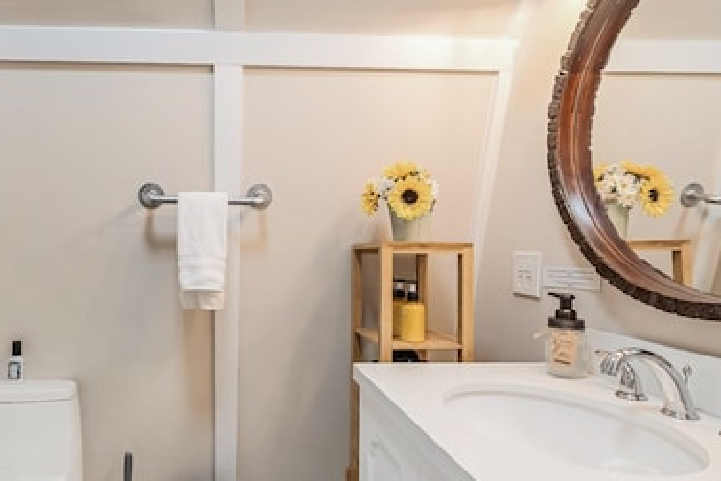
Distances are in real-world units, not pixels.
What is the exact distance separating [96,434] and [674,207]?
1.72 metres

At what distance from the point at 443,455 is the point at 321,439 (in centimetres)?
107

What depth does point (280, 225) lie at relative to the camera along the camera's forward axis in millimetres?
1549

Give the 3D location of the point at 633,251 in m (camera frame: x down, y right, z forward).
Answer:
(0.03, 0.56, 1.09)

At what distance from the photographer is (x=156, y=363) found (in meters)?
1.48

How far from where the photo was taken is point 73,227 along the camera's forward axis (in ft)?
4.57

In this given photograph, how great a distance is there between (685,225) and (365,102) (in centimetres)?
94

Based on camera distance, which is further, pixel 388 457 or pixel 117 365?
pixel 117 365

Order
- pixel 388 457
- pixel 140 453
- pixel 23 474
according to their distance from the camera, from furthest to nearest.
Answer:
1. pixel 140 453
2. pixel 23 474
3. pixel 388 457

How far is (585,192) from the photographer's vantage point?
1.22 metres

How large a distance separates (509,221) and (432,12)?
681 mm

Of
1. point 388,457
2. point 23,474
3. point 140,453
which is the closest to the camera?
point 388,457

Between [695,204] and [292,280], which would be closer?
[695,204]

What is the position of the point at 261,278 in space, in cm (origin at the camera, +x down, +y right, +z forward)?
(13, -35, 155)

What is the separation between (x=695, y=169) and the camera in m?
0.97

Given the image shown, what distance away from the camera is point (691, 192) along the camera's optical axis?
0.97 metres

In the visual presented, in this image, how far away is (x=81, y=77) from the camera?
4.45 feet

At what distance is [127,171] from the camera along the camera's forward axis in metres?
1.42

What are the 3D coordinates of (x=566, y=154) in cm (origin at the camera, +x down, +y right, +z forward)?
(-21, 49, 127)

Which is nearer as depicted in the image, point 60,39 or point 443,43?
point 60,39

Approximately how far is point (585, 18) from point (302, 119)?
0.79 metres

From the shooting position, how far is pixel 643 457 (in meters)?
0.87

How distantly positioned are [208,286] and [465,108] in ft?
3.36
